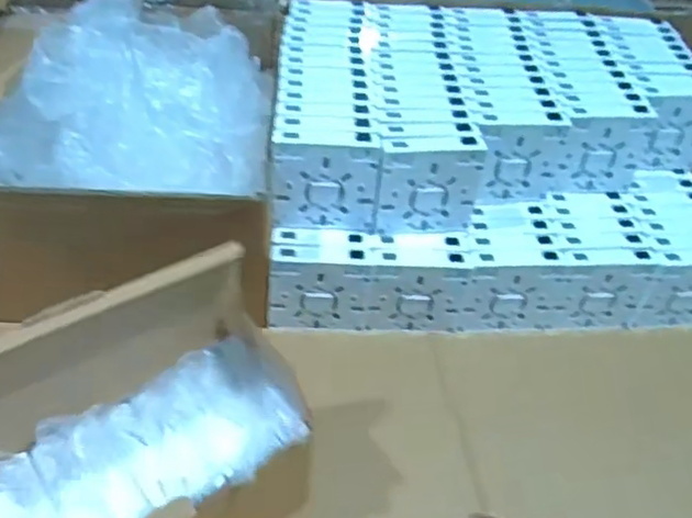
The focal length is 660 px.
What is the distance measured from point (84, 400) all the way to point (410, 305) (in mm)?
291

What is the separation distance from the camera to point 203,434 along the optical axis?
1.328 ft

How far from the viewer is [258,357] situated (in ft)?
1.42

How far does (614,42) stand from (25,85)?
0.58 m

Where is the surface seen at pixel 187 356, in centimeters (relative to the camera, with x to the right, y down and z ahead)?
(-10.6, 6.5, 43.8)

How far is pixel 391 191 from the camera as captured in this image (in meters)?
0.55

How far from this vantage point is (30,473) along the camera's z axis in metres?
0.38

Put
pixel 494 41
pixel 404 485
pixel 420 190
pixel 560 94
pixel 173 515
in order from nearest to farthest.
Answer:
pixel 173 515 → pixel 404 485 → pixel 420 190 → pixel 560 94 → pixel 494 41

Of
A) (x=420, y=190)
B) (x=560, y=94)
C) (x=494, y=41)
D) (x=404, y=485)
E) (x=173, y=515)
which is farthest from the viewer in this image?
(x=494, y=41)

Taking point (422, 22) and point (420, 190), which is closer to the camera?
point (420, 190)

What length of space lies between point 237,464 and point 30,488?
0.12 meters

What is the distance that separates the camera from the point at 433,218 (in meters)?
0.58

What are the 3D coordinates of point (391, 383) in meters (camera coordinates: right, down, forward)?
(0.039, 0.107, 0.562)

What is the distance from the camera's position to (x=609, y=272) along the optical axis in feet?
1.95

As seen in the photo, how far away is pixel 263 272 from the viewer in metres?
0.55

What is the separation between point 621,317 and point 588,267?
0.09 metres

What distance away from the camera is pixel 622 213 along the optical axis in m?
0.63

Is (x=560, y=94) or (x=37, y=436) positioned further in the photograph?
(x=560, y=94)

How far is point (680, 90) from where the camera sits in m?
0.64

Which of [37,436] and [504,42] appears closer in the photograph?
[37,436]

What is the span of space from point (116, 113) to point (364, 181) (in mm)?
217

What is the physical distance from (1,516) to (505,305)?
1.398ft

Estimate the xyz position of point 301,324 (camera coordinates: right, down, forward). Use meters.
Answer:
(-0.040, 0.059, 0.597)
